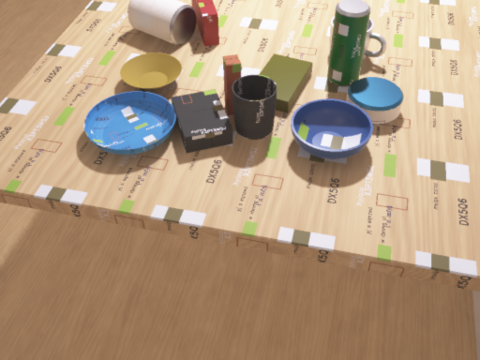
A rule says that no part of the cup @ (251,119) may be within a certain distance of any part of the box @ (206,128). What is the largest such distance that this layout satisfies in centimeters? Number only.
1
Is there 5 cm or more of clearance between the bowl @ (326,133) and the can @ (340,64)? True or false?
true
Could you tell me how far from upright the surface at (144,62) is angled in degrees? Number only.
51
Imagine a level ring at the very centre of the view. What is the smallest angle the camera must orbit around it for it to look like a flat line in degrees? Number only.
46
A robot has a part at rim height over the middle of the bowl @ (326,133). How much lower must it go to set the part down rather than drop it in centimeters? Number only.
4
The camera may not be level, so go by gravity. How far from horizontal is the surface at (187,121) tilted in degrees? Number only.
0
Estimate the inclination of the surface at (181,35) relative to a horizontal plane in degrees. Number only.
90
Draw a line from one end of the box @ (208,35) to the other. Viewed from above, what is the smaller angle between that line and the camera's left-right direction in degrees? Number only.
77
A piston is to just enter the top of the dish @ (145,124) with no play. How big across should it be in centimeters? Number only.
13
